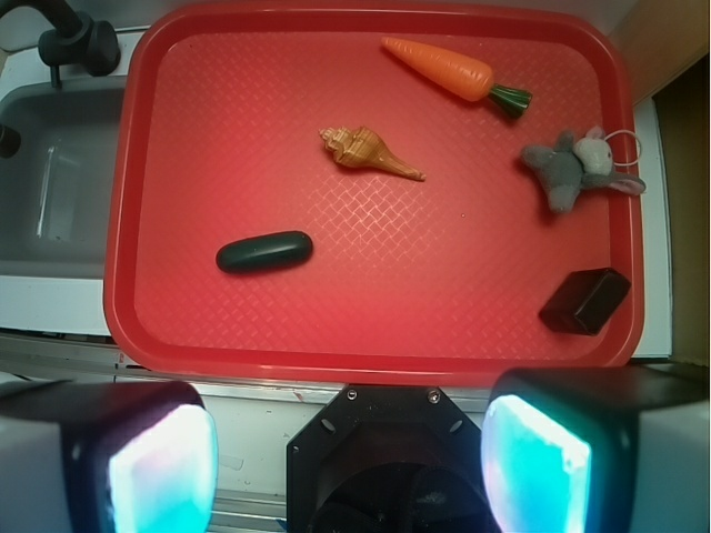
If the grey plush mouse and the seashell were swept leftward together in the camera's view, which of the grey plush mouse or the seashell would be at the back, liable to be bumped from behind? The grey plush mouse
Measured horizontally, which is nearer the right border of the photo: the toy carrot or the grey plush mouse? The grey plush mouse
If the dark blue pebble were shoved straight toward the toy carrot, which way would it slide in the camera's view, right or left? Right
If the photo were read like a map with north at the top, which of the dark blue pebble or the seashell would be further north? The seashell
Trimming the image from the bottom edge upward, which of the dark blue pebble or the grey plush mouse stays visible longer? The grey plush mouse
